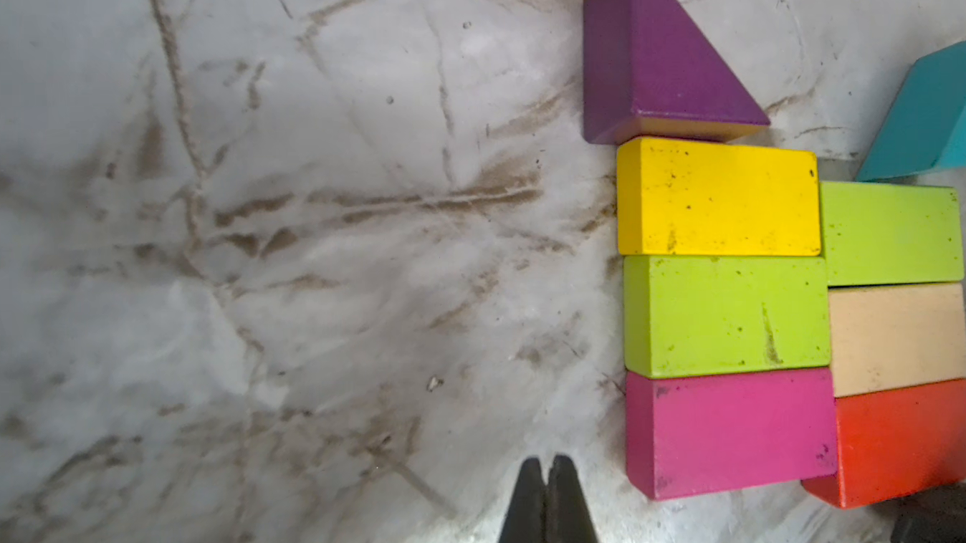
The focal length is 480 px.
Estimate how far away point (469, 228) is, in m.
0.128
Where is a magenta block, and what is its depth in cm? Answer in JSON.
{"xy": [725, 432], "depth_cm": 12.9}
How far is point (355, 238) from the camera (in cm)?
11.9
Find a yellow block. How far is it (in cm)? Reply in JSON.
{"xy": [706, 199], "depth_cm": 13.3}
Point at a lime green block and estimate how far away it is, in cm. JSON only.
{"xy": [716, 315], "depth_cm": 13.1}
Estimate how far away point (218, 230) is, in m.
0.110
